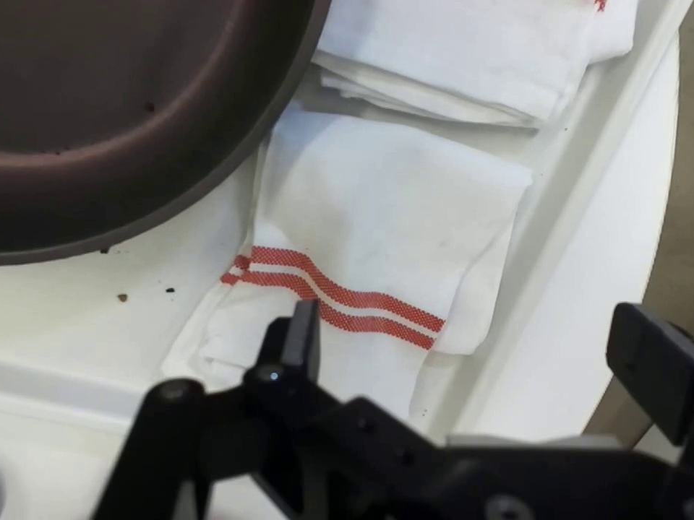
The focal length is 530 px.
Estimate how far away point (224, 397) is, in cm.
11.4
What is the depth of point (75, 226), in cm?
25.2
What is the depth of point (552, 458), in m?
0.095
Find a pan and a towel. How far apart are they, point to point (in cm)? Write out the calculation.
Pan: at (87, 107), depth ≈ 27.9 cm
Towel: at (379, 239), depth ≈ 29.8 cm
Difference across the image ≈ 16.9 cm
Depth difference = 29.8 − 27.9 = 1.9 cm
Distance = √(difference across the image² + depth difference²) = √(16.9² + 1.9²) = 17.0 cm
